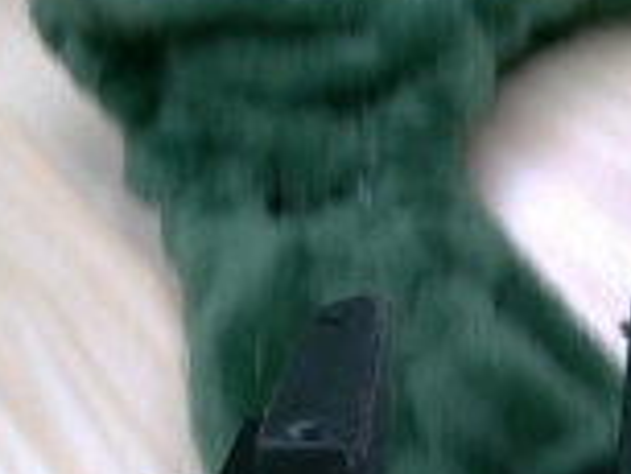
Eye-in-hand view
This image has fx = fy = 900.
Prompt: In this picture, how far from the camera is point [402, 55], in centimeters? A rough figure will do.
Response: The depth is 17 centimeters.

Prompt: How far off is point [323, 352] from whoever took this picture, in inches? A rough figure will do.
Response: 3 inches from the camera.

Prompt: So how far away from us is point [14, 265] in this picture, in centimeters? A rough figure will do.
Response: Around 20 centimeters.

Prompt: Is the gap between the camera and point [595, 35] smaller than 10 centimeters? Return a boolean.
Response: False

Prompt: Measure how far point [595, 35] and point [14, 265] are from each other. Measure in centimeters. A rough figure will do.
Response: About 14 centimeters.

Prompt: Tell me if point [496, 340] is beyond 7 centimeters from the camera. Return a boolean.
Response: True

